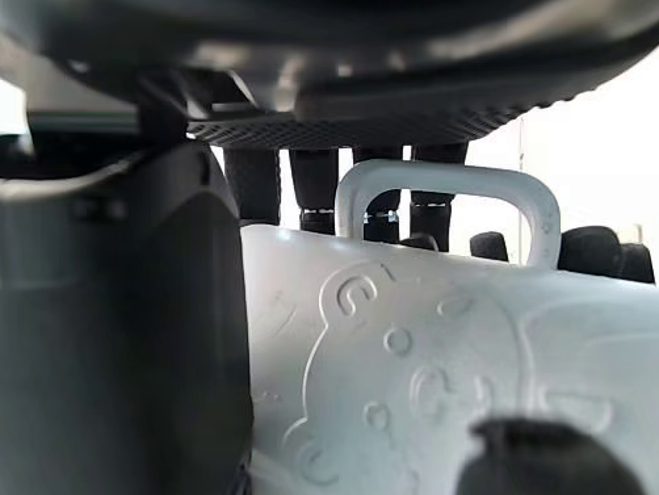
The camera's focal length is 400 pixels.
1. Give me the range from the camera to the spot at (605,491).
Approximately 59mm
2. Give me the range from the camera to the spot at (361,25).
Approximately 46mm
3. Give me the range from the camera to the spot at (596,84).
Approximately 57mm
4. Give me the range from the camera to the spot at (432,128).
Approximately 81mm
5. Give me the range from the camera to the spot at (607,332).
Approximately 71mm
